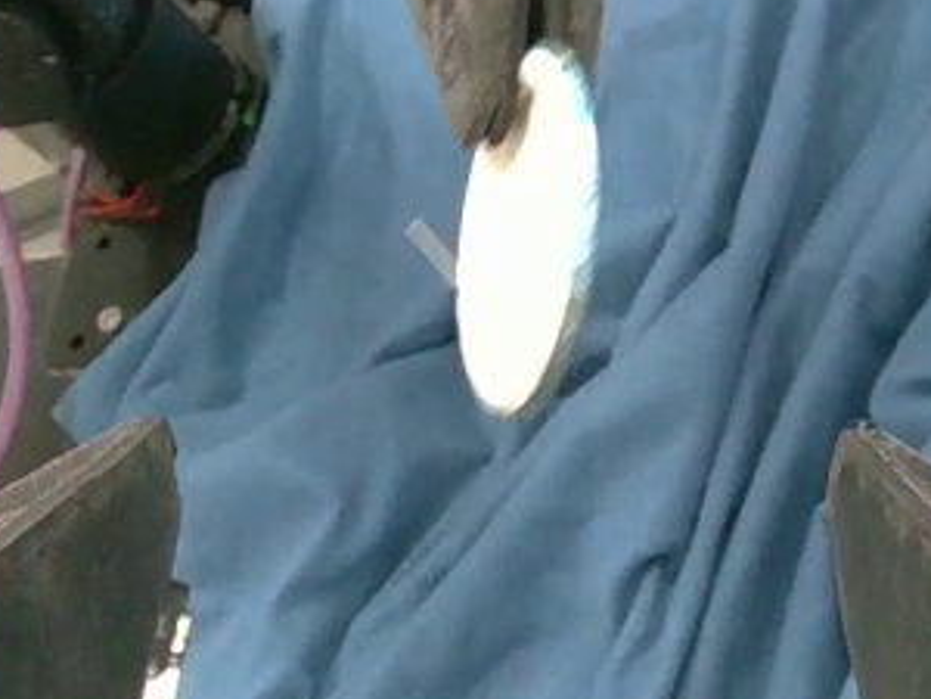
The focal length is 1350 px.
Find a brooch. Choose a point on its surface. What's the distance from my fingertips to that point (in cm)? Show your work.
Where the fingertips would meet: at (496, 462), depth ≈ 14.9 cm
Brooch: at (529, 237), depth ≈ 14.9 cm
Forward = object depth - fingertip depth = 14.9 - 14.9 = 0.0 cm
Right of the fingertips ≈ 0.4 cm
Down from the fingertips ≈ -2.5 cm
Distance = sqrt(forward^2 + right^2 + down^2) = sqrt(0.0^2 + 0.4^2 + (-2.5)^2) = 2.5 cm
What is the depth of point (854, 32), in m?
0.416
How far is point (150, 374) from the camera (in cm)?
44.0
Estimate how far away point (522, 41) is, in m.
0.154
